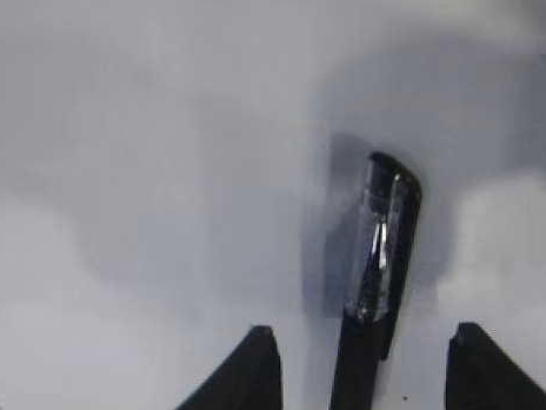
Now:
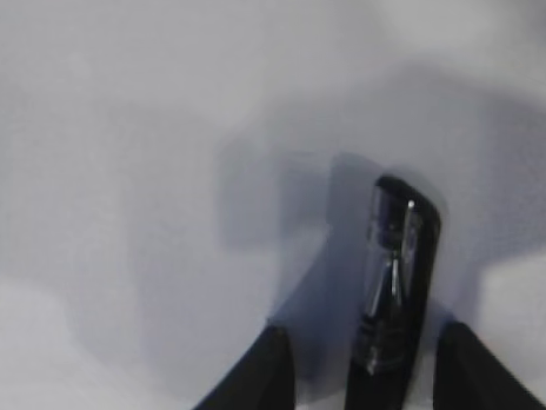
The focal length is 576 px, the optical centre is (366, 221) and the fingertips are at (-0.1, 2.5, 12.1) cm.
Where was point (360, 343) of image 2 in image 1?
[352, 295]
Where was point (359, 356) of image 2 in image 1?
[351, 306]
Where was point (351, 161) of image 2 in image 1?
[347, 140]
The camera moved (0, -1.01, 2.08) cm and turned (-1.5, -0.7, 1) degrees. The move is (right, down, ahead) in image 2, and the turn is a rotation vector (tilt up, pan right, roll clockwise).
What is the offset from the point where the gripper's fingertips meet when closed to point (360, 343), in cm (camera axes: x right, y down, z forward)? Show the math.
Match in image 1: (352, 295)
Lens distortion: small
Corrected for the turn = (352, 295) rotated by (1.5, 0.7, -1) degrees = (360, 280)
Shift in y = 280 - 343 = -63 px
Pixels from centre = 280 - 221 = 59 px
Depth = (focal length * move down - pixels from centre * move ahead) / shift = (576 * (-1.01) - 59 * 2.08) / (-63) = (-581.76 - 122.72) / (-63) = -704.48 / (-63) = 11.2 cm
Right of the camera = (x - centre x) * depth / focal length = (360 - 366) * 11.2 / 576 = -0.1 cm
Down from the camera = (y - centre y) * depth / focal length = (343 - 221) * 11.2 / 576 = 2.4 cm
Offset = (right, down, depth) - fingertips = (-0.1, 2.4, 11.2) - (-0.1, 2.5, 12.1) = (0.0, -0.1, -0.9) cm
Is that point where the fingertips would close? yes
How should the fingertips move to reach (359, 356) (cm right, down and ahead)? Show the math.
Match in image 1: (351, 306)
Lens distortion: small
Corrected for the turn = (351, 306) rotated by (1.5, 0.7, -1) degrees = (359, 291)
Shift in y = 291 - 356 = -65 px
Pixels from centre = 291 - 221 = 70 px
Depth = (focal length * move down - pixels from centre * move ahead) / shift = (576 * (-1.01) - 70 * 2.08) / (-65) = (-581.76 - 145.6) / (-65) = -727.36 / (-65) = 11.2 cm
Right of the camera = (x - centre x) * depth / focal length = (359 - 366) * 11.2 / 576 = -0.1 cm
Down from the camera = (y - centre y) * depth / focal length = (356 - 221) * 11.2 / 576 = 2.6 cm
Offset = (right, down, depth) - fingertips = (-0.1, 2.6, 11.2) - (-0.1, 2.5, 12.1) = (0.0, 0.1, -0.9) cm
Is that point where the fingertips would close? yes
